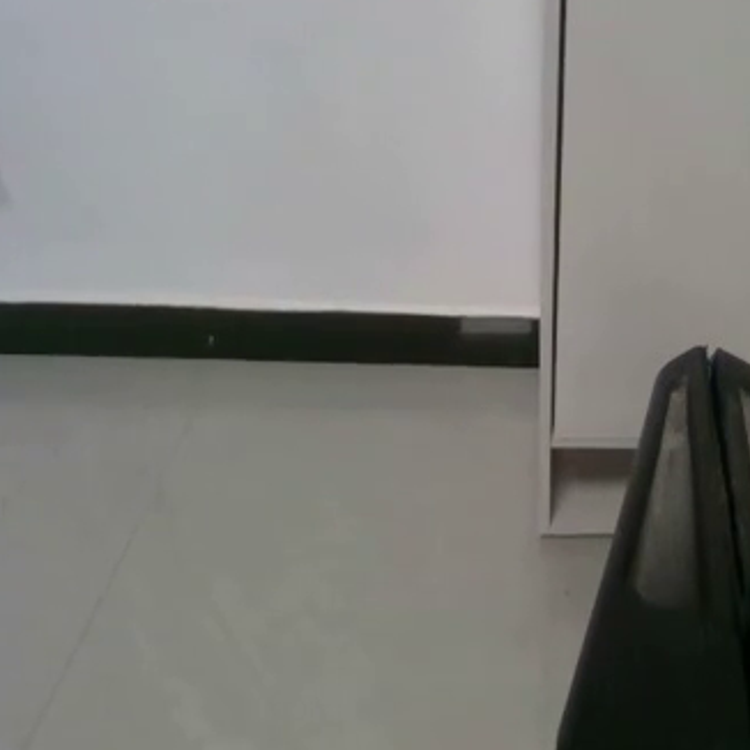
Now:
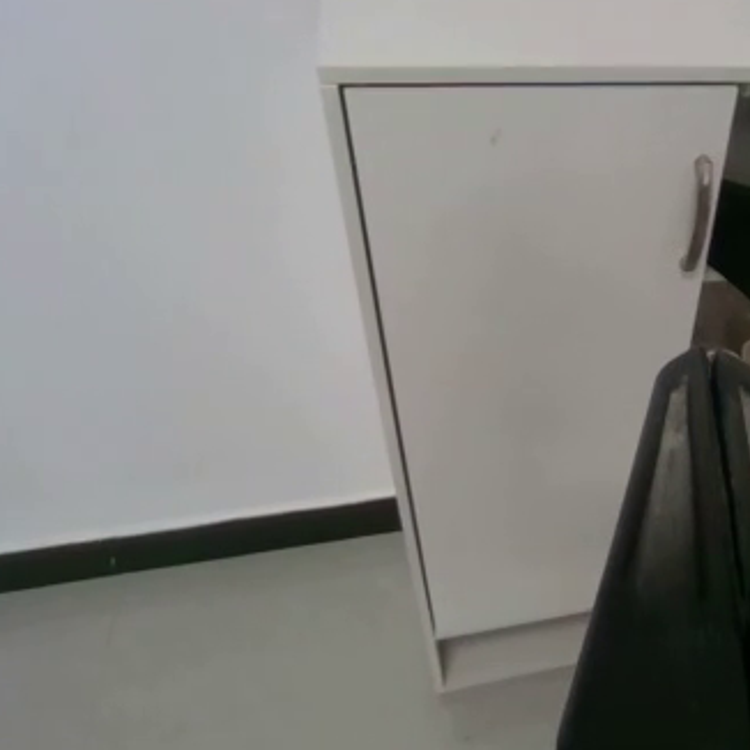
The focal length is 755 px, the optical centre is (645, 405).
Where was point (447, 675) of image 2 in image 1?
[555, 512]
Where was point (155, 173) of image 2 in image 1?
out of view
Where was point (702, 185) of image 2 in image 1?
out of view
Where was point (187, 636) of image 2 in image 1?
[273, 430]
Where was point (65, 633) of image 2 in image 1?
[148, 406]
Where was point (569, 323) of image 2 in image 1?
out of view
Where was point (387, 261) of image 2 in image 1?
out of view
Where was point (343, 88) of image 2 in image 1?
out of view
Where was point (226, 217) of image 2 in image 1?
out of view
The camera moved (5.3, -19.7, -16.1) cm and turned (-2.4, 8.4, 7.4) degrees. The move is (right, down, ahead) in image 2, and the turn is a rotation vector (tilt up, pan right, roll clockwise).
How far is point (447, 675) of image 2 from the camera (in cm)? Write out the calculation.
In image 1: (555, 512)
Lens distortion: small
Without the rotation = (555, 512) rotated by (2.4, -8.4, -7.4) degrees = (454, 501)
Shift in y = 501 - 675 = -174 px
Pixels from centre = 501 - 405 = 96 px
Depth = (focal length * move down - pixels from centre * move ahead) / shift = (755 * (-19.7) - 96 * (-16.1)) / (-174) = (-14873.5 - (-1545.6)) / (-174) = -13327.9 / (-174) = 76.6 cm
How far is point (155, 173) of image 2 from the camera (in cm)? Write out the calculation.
In image 1: out of view, so can't triangulate
Estimated depth: about 56.6 cm
